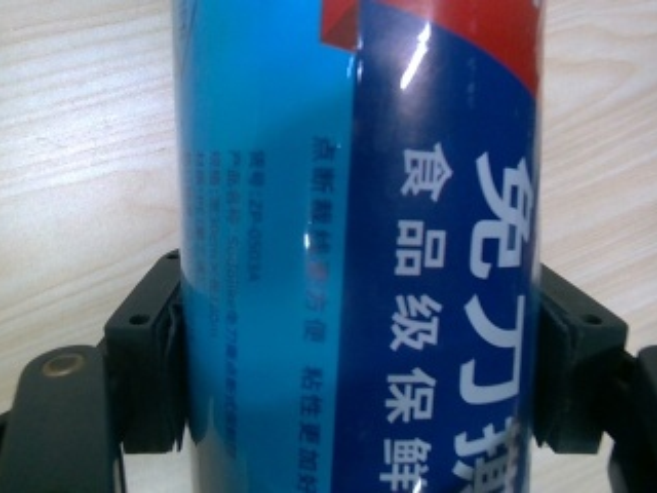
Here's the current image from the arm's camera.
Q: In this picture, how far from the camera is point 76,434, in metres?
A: About 0.052 metres.
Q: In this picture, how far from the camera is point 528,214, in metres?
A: About 0.066 metres.
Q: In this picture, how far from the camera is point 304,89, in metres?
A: About 0.055 metres.
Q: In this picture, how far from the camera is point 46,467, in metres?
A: About 0.047 metres.
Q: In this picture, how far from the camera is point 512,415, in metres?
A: About 0.067 metres.
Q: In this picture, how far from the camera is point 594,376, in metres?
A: About 0.073 metres.
